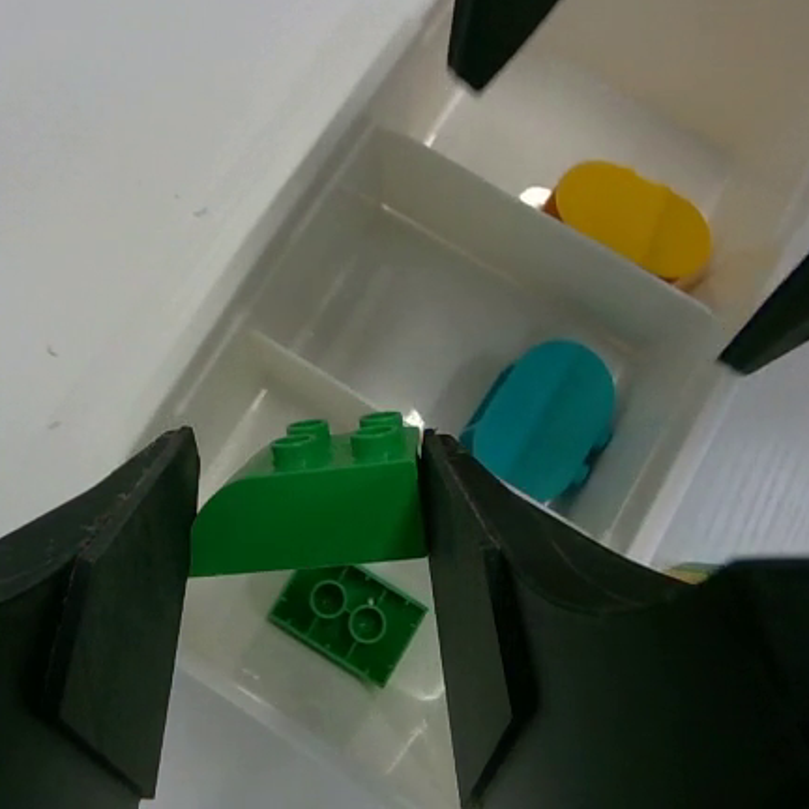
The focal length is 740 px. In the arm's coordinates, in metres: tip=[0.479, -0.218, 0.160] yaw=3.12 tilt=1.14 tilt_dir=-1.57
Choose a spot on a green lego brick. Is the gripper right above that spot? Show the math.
Green lego brick: pixel (341, 611)
Going straight down, the gripper lands at: (309, 451)
Offset right in the image ≈ 0.003 m
Offset up in the image ≈ -0.037 m
Image right, in the arm's axes = (cos(yaw), sin(yaw)) = (cos(3.12), sin(3.12)) = (-1.000, 0.022)
Image up, in the arm's axes = (-sin(yaw), cos(yaw)) = (-0.022, -1.000)
Move = offset right · image right + offset up · image up = 0.003 · (-1.000, 0.022) + (-0.037) · (-0.022, -1.000) = (-0.002, 0.037) m
Target = tip + move = (0.479, -0.218) + (-0.002, 0.037) = (0.477, -0.181) m
Distance to move = √((-0.002)² + 0.037²) = 0.037 m
Lined up (within 0.02 m)? 0.037 ≥ 0.02, so no
